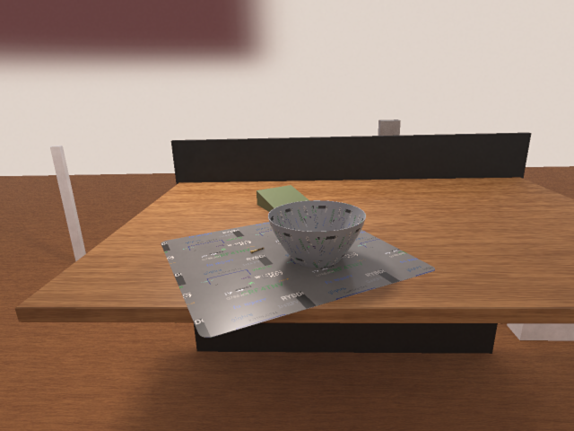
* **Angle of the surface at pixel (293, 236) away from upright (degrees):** 18°
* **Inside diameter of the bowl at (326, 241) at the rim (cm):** 19 cm
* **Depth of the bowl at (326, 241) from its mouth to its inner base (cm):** 9 cm
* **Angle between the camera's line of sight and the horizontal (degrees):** 19°
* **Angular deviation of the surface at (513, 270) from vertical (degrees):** 90°
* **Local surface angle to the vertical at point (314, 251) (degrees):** 28°
